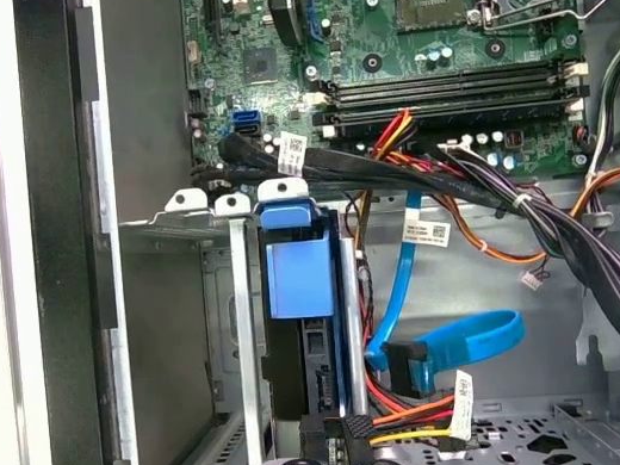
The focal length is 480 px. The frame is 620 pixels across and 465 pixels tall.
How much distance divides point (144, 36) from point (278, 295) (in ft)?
0.540

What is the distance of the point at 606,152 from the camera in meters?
0.277

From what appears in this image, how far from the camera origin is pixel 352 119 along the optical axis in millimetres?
293

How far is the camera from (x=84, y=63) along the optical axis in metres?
0.158

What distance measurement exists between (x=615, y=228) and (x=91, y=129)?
26.2 cm

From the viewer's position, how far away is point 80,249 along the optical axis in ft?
0.494

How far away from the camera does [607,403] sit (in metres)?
0.289

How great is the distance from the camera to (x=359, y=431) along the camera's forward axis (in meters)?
0.145

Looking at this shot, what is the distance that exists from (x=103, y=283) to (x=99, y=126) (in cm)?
5.2

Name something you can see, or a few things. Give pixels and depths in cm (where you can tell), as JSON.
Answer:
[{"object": "green motherboard", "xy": [402, 36], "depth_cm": 30.1}, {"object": "flat blue data cable", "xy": [450, 343]}, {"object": "disk wire", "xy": [402, 415]}]

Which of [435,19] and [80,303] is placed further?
[435,19]

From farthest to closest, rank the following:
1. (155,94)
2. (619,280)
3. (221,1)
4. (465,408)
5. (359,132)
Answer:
1. (221,1)
2. (359,132)
3. (155,94)
4. (619,280)
5. (465,408)

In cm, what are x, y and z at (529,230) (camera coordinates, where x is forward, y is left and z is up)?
(29.8, -13.8, 0.1)

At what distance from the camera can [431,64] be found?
0.298 meters

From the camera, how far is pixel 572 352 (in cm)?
30.0

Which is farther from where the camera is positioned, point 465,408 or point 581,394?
point 581,394

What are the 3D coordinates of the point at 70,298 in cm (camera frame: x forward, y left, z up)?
(15.0, 7.7, -2.1)

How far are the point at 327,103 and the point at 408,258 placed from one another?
0.106 metres
